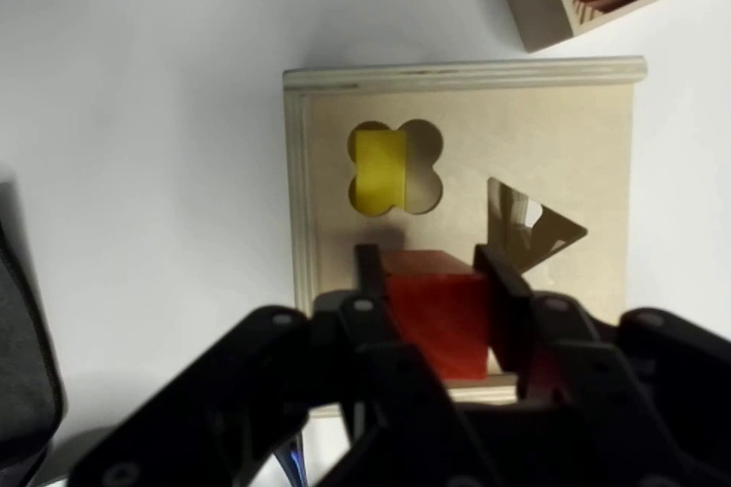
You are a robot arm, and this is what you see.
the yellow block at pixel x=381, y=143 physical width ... 19 mm
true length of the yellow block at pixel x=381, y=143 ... 33 mm
